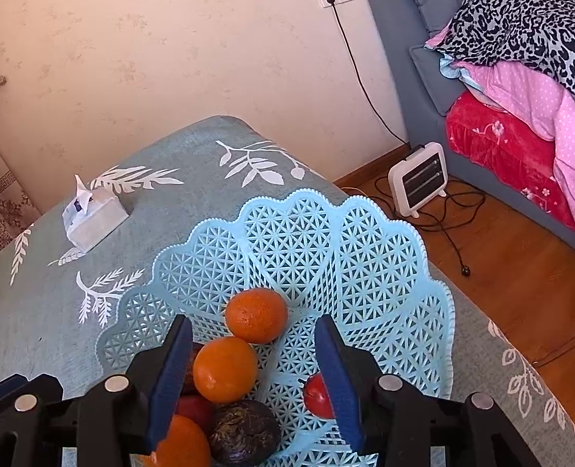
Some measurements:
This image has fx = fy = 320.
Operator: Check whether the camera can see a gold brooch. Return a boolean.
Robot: false
Operator: Compute the depth of the dark round fruit at <245, 433> in camera coordinates. Report lengths in cm. Reply in plain English.
Robot: Roughly 13.6 centimeters.
Operator: Which one is closer to the lens, the spot at <505, 118> or the spot at <390, 149>, in this image? Reply in plain English.
Robot: Should be the spot at <505, 118>.
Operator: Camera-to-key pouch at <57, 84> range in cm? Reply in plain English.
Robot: I can't answer that: there isn't a key pouch in the photo.
Operator: Estimate how far the spot at <2, 192> lies from the spot at <67, 293> in the physical scene. Report lengths in cm. Reply in plain English.
Robot: Estimated: 98.4 centimeters.
